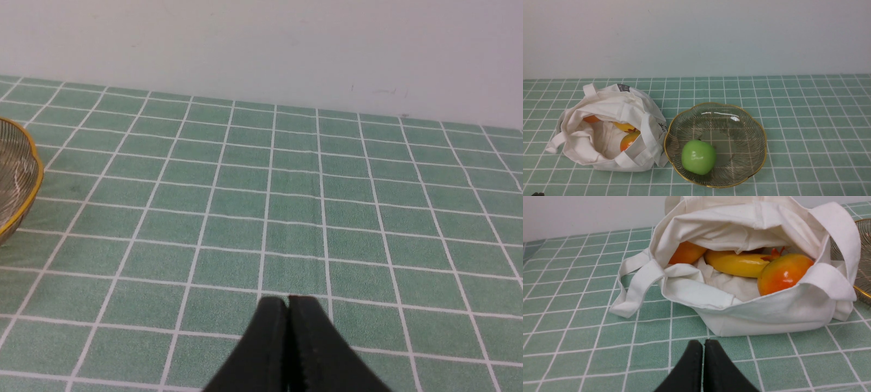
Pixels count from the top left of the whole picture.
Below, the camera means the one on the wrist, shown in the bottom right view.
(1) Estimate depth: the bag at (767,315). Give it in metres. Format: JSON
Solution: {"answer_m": 0.260}
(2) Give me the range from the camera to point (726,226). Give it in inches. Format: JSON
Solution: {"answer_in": 12.7}
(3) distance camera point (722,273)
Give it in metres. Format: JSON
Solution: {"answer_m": 0.395}
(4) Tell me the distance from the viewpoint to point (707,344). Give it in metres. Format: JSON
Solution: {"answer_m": 0.110}
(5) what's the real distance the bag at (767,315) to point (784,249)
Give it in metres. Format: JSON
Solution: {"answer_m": 0.125}
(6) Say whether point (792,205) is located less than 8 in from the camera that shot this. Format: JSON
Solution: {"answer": false}
